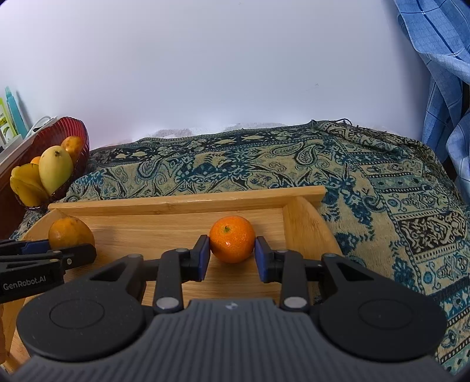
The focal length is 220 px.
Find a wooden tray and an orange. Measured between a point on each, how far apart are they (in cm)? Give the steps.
Wooden tray: at (149, 227), depth ≈ 21.7 cm
Orange: at (232, 234), depth ≈ 13.9 cm
Gap in the image plane ≈ 8.9 cm
Depth gap = 21.7 - 13.9 = 7.8 cm
Total distance = √(gap in the image plane² + depth gap²) = √(8.9² + 7.8²) = 11.8 cm
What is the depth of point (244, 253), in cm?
13.7
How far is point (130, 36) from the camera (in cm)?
35.3
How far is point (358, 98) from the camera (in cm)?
40.0
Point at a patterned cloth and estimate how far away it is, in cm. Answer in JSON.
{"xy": [395, 215], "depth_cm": 18.8}
